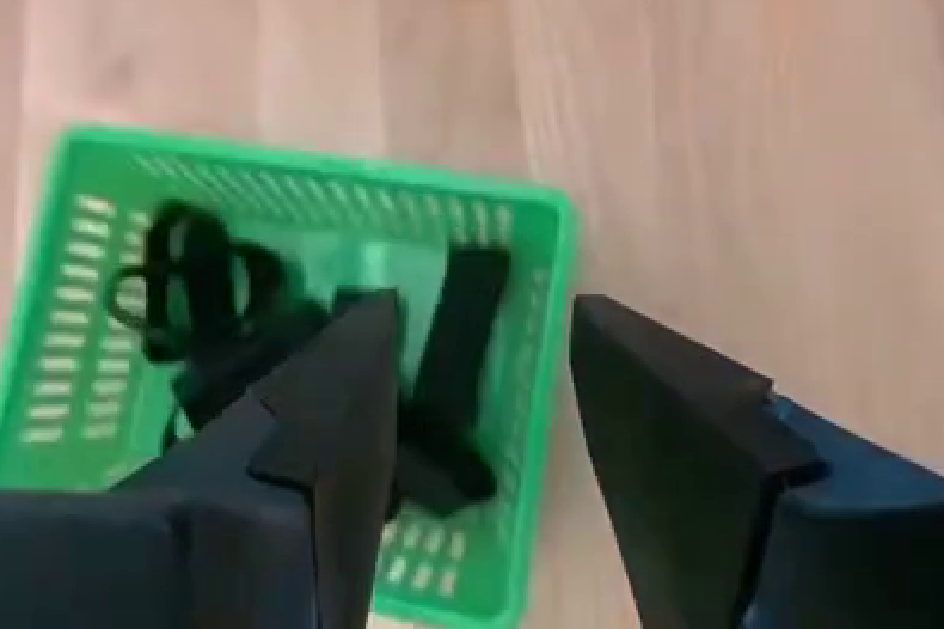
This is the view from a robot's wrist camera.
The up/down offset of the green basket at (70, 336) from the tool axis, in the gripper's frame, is 6.0 cm down.
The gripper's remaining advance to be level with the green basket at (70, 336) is 10.7 cm.
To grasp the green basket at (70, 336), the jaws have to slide left.
